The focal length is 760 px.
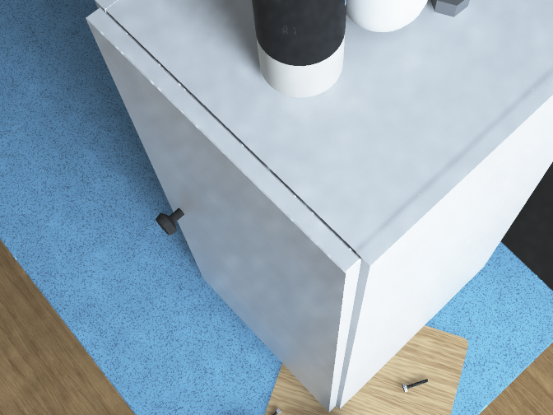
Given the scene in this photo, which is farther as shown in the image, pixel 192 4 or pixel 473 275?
pixel 473 275

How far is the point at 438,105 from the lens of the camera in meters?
0.529

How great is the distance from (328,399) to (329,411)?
0.104m

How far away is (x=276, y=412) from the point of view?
1.090m

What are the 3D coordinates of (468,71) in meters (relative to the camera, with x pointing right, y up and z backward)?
(0.136, 0.097, -0.538)

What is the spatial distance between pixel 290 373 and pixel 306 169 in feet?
2.161

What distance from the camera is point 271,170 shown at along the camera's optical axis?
0.518 meters

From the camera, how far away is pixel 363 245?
1.614 feet

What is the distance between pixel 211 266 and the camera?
0.997 m

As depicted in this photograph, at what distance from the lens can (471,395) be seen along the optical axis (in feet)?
3.588

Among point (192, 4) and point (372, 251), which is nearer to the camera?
point (372, 251)

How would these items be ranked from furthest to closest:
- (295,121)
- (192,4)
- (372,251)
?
(192,4) → (295,121) → (372,251)

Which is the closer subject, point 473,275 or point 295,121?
point 295,121

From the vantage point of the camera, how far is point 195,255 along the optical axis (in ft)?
3.448

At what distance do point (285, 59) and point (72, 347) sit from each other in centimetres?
175.2

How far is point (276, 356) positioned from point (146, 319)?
20.5 cm

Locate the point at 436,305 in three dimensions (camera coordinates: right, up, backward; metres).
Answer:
(0.219, -0.133, -1.039)

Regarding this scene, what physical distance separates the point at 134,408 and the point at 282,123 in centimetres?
70.9

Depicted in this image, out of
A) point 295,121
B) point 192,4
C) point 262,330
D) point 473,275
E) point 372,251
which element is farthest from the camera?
point 473,275

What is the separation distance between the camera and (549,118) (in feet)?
1.946

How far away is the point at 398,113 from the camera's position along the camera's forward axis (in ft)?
1.732

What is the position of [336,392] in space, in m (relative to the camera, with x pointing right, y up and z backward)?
(0.076, -0.234, -0.965)

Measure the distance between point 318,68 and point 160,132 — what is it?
19.3 centimetres
